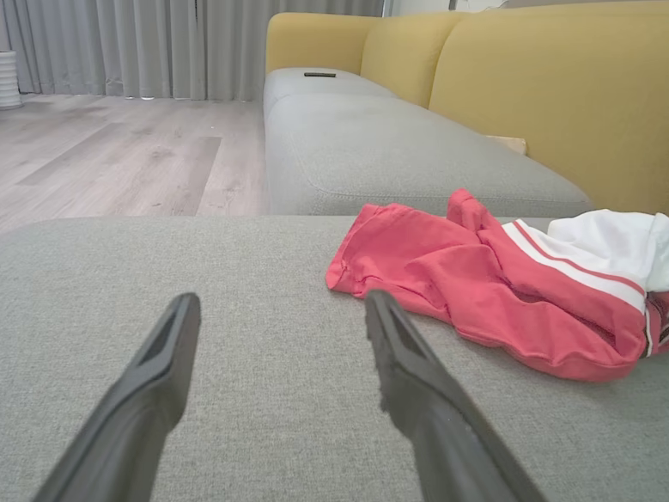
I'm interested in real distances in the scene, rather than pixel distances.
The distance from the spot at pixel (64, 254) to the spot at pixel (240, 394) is 25.3 centimeters.
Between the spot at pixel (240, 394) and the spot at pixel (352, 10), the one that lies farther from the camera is the spot at pixel (352, 10).
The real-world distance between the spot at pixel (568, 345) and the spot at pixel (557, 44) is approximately 98.9 centimeters.
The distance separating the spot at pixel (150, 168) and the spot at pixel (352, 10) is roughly 255.8 centimeters.
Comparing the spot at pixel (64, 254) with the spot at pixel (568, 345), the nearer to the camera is the spot at pixel (568, 345).
